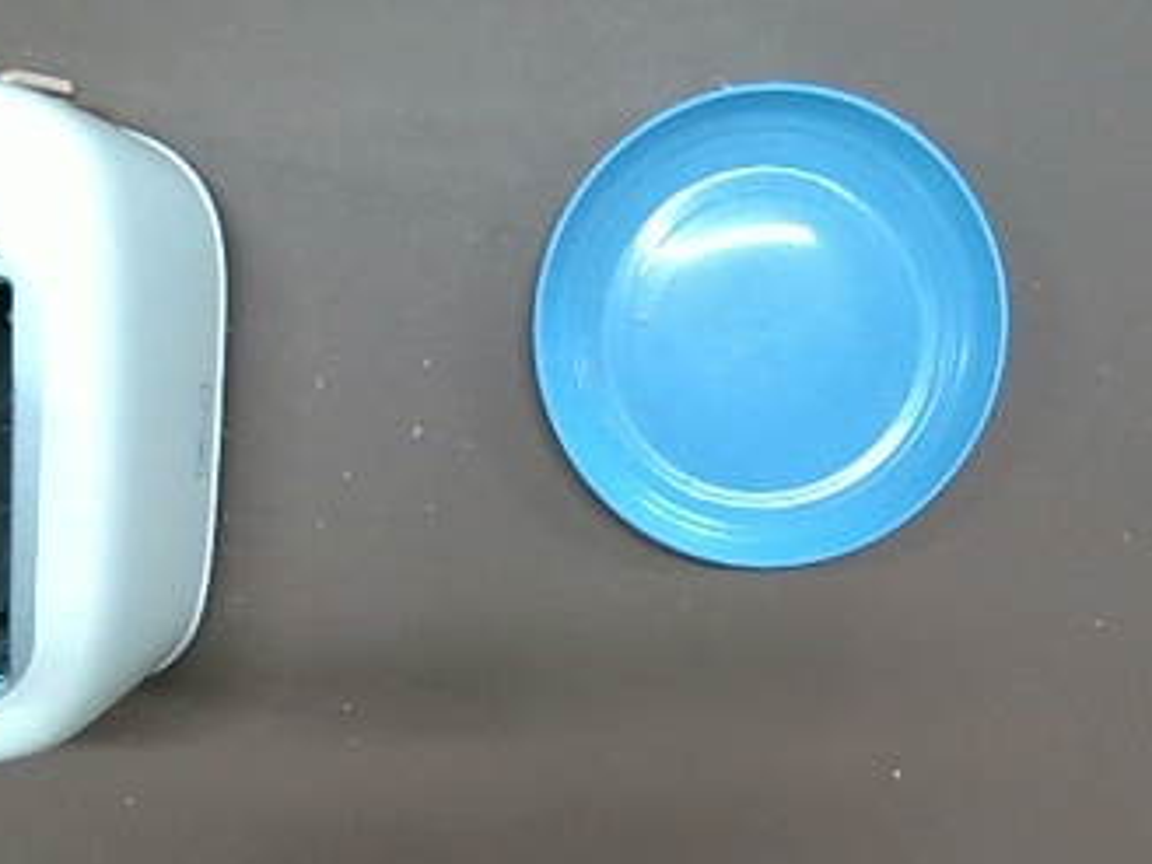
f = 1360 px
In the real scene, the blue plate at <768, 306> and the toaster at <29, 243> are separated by 0.30 metres, point to point.
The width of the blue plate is 0.20 metres.
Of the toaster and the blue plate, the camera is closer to the toaster.
